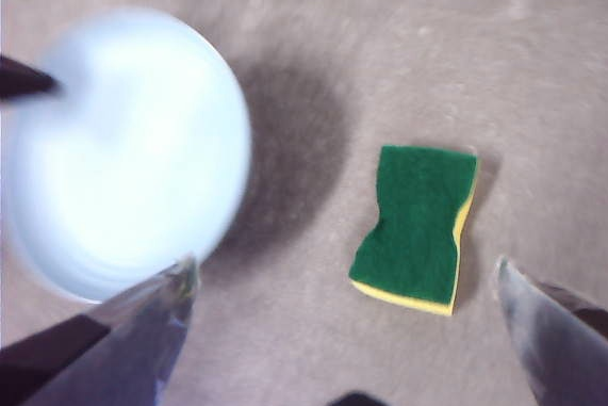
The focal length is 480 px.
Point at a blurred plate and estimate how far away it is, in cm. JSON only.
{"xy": [122, 153], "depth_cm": 36.5}
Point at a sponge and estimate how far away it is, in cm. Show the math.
Position in the image: (415, 226)
Edges: (399, 304), (427, 146)
Span in the image = √((427 − 399)² + (304 − 146)²) = 160 px
True span ≈ 10.5 cm
Distance from the camera = focal length × true span / span in the image = 480 × 10.5 / 160 = 31.5 cm
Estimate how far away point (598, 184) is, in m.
0.313
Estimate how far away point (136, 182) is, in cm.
36.3
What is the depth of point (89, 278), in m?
0.328
